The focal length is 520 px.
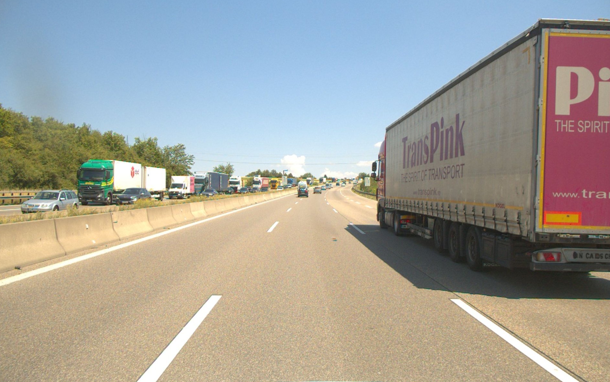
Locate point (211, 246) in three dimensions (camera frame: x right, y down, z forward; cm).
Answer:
(-254, 145, 1425)

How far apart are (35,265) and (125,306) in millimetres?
4504

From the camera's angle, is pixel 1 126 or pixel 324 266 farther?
pixel 1 126

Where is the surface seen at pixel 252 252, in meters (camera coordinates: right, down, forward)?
(-1.31, 1.47, 13.06)

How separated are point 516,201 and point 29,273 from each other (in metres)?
8.59

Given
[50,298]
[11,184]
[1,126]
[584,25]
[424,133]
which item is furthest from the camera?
[1,126]

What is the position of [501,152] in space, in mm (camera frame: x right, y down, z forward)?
(3498, -655, 9198)

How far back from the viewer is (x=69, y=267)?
10.3 m

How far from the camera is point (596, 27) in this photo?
6304 millimetres

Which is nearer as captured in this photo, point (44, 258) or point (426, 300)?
point (426, 300)

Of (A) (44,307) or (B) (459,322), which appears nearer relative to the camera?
(B) (459,322)

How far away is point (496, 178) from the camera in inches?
372

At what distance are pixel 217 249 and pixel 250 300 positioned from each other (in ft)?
21.4

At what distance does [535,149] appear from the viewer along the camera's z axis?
25.8 feet

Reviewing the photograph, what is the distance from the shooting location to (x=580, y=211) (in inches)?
271

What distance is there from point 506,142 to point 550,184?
174cm

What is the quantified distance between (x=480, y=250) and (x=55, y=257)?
29.3ft

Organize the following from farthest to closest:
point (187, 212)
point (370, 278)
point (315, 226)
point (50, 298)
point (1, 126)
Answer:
point (1, 126) → point (187, 212) → point (315, 226) → point (370, 278) → point (50, 298)

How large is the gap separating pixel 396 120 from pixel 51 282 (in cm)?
1347

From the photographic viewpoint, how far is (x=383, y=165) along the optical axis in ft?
74.8

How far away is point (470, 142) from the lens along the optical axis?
35.8ft

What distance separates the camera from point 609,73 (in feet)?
22.5

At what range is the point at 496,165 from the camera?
31.1 feet
